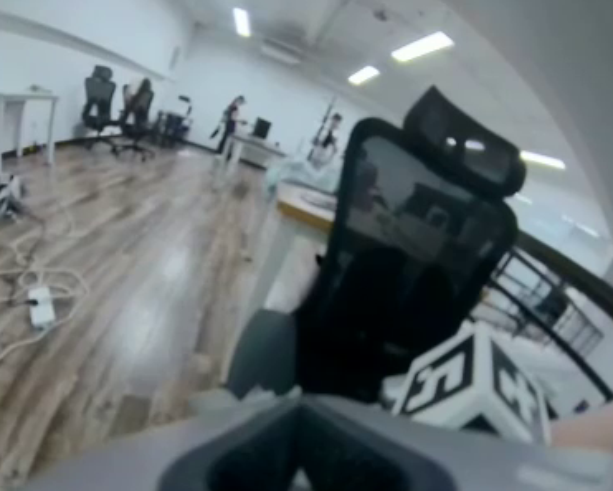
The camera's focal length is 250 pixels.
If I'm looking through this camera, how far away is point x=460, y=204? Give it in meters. 0.561 meters
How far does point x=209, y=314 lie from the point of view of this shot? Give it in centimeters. 115.7 centimeters
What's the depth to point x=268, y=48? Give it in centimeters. 464.5 centimeters
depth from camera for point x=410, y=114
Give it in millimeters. 478 millimeters
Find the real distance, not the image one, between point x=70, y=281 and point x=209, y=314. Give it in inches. 28.7 inches
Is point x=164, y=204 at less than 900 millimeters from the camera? no
